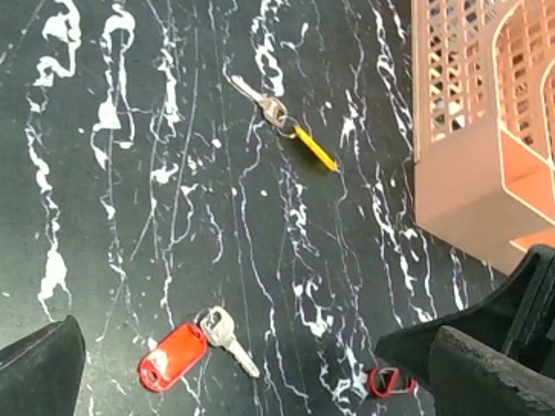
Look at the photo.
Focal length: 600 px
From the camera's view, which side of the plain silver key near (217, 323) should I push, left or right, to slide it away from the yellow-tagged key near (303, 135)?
Right.
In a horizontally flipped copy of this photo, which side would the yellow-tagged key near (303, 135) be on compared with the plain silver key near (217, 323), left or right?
Left.
